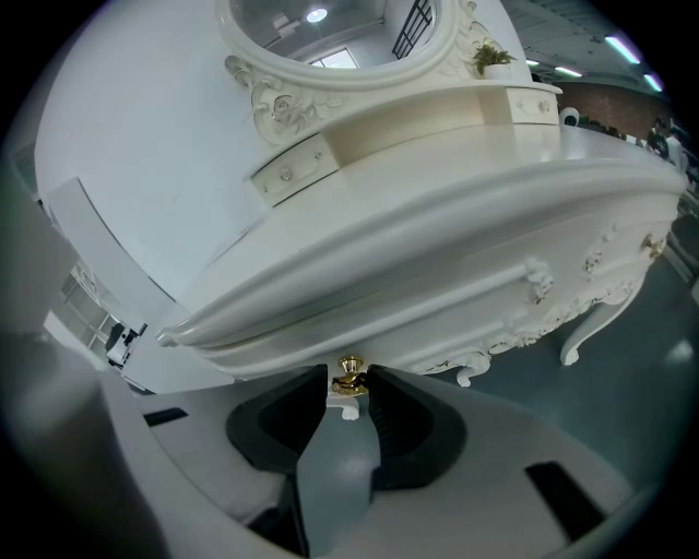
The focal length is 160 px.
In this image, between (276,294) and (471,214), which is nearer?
(471,214)

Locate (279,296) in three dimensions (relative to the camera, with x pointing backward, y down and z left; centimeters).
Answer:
(-8.1, 0.7, 3.6)

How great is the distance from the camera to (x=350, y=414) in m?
0.538

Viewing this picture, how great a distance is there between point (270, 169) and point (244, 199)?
9.82 inches

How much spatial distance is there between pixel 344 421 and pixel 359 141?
36.01 inches

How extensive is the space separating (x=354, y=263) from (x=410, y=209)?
27mm

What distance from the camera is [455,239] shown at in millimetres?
61

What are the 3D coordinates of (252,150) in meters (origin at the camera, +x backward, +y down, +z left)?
(-0.341, -0.364, 0.265)

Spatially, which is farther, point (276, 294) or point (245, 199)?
point (245, 199)

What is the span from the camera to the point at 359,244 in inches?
2.20

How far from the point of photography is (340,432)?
0.544m

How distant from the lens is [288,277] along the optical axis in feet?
0.221

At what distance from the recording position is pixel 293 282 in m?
0.068

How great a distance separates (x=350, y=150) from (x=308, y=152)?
8.8 cm

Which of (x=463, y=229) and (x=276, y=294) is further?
(x=276, y=294)

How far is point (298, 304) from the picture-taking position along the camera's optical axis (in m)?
0.083

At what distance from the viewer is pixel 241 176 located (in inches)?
15.19
